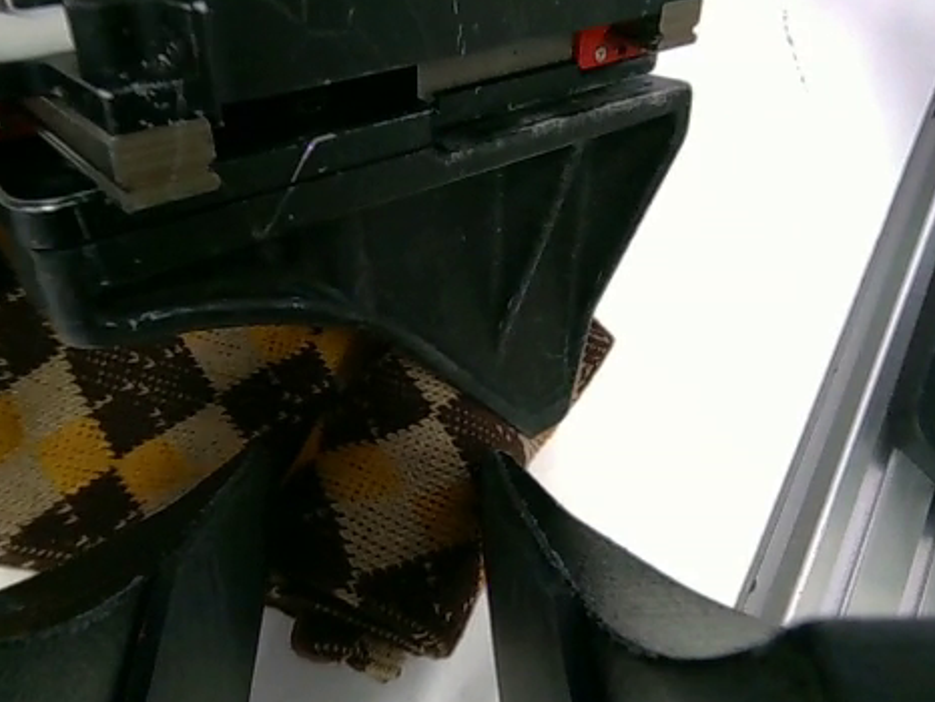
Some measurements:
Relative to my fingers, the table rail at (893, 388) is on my right.
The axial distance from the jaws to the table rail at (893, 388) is 86 millimetres.
